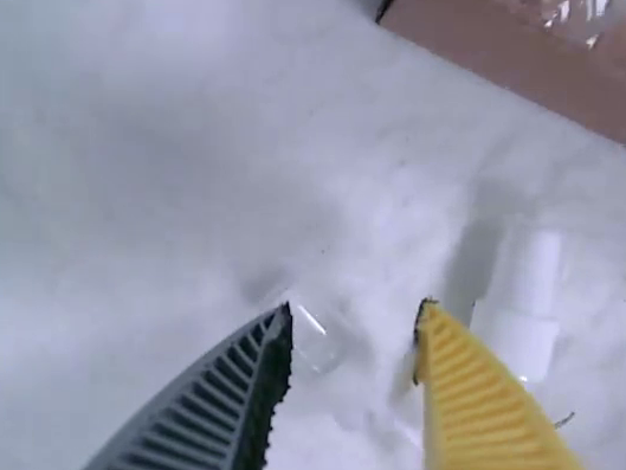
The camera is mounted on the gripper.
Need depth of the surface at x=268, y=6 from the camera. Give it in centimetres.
14.6

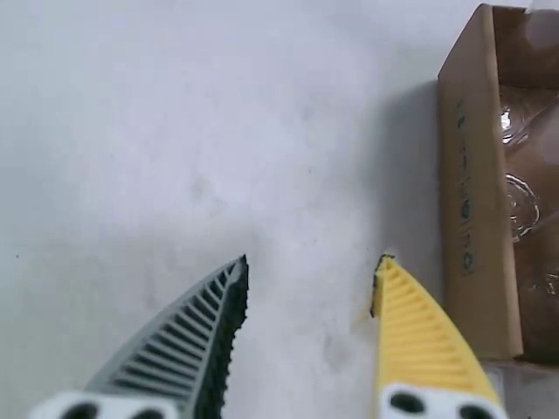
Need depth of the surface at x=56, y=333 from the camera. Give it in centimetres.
17.7

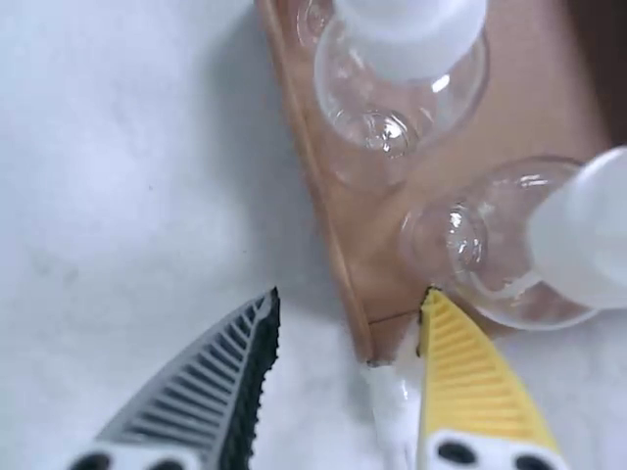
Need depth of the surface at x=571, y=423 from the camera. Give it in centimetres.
18.3

